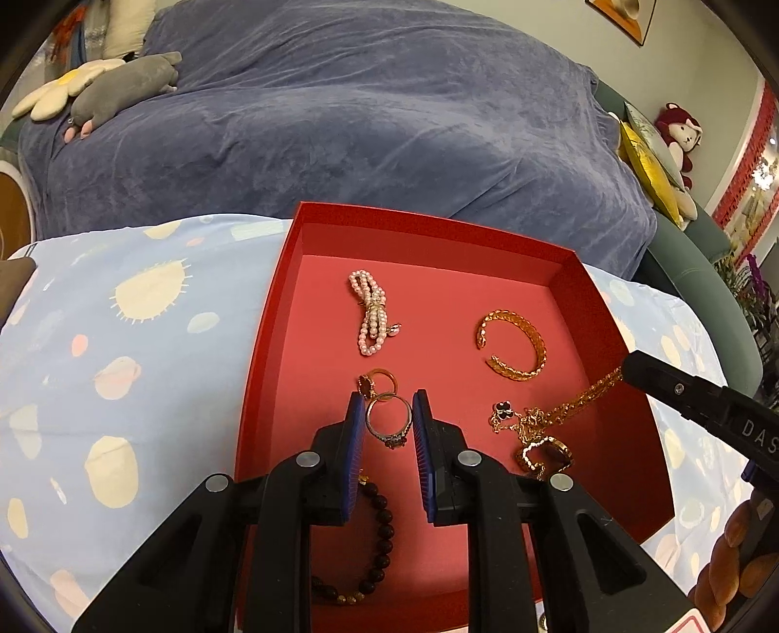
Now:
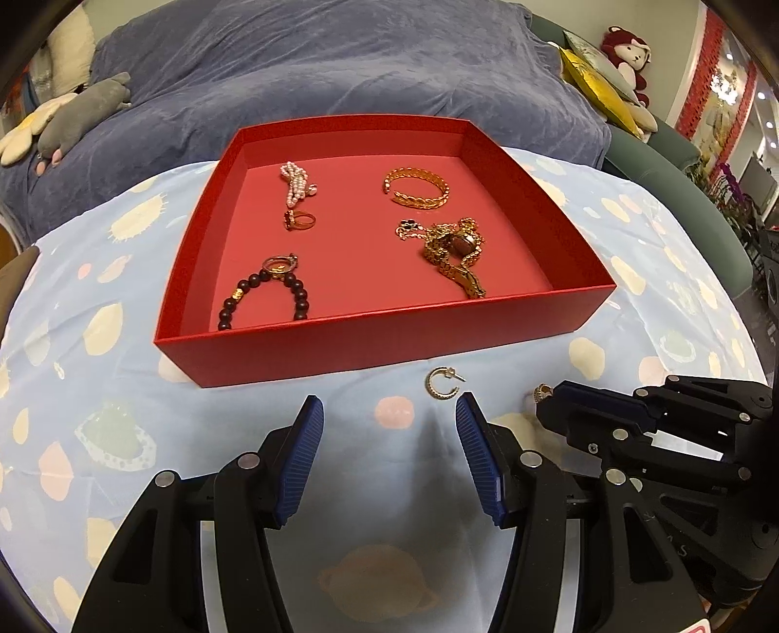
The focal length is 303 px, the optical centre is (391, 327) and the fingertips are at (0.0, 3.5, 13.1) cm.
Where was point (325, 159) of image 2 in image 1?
[402, 265]
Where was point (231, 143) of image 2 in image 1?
[292, 219]
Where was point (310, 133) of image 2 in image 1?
[391, 230]
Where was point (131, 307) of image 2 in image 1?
[146, 460]
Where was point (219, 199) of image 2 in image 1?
[276, 321]
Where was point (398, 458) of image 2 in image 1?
out of view
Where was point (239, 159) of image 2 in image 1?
[297, 246]
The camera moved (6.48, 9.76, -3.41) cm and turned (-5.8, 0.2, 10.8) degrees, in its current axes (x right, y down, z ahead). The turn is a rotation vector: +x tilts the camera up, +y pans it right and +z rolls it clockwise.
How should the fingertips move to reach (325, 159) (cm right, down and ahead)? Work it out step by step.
In image 1: (402, 265)
Lens distortion: too large to triangulate
Depth ≈ 27.2 cm
Right of the camera ≈ -6.8 cm
Down from the camera ≈ -17.4 cm
From the fingertips = (right, down, depth) - fingertips = (-6.8, -17.4, 27.2) - (0.0, 3.5, 13.1) = (-6.8, -20.9, 14.1) cm
Between the fingers? no
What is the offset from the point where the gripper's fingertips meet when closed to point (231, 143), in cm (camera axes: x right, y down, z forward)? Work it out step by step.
In image 1: (292, 219)
Lens distortion: too large to triangulate
Depth ≈ 20.1 cm
Right of the camera ≈ -14.0 cm
Down from the camera ≈ -16.2 cm
From the fingertips = (right, down, depth) - fingertips = (-14.0, -16.2, 20.1) - (0.0, 3.5, 13.1) = (-14.0, -19.7, 7.0) cm
Between the fingers? no
